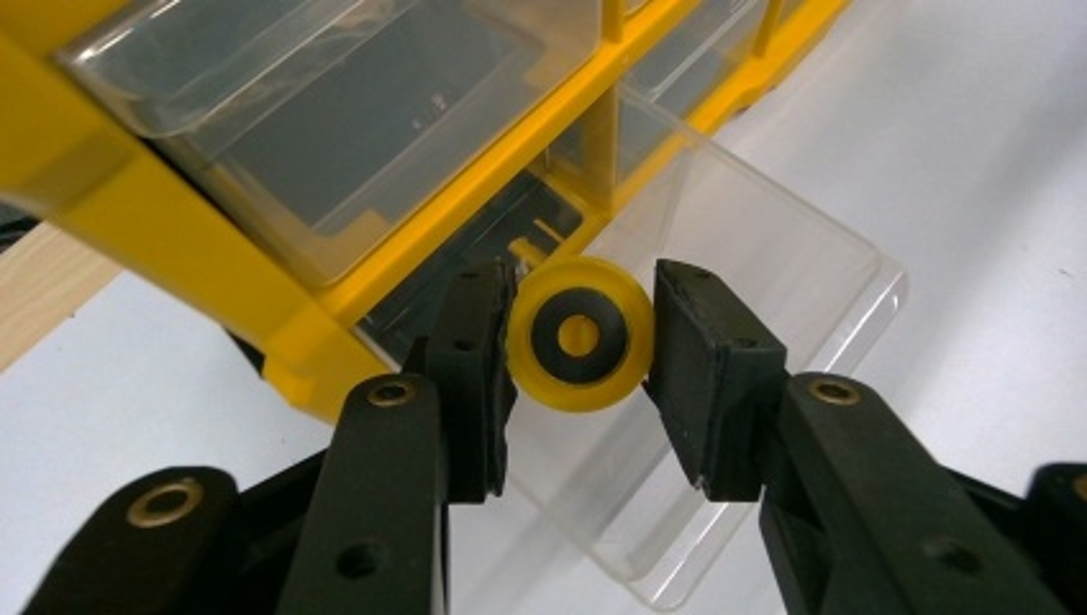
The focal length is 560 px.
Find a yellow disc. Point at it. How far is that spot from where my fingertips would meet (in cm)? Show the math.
Where the fingertips would meet: at (593, 317), depth ≈ 11.2 cm
Yellow disc: at (578, 339), depth ≈ 9.4 cm
Forward = object depth - fingertip depth = 9.4 - 11.2 = -1.8 cm
Right of the fingertips ≈ -0.4 cm
Down from the fingertips ≈ 0.3 cm
Total distance = √(forward² + right² + down²) = √((-1.8)² + (-0.4)² + 0.3²) = 1.9 cm
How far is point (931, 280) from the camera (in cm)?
26.1
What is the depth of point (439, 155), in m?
0.148
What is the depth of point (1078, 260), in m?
0.260
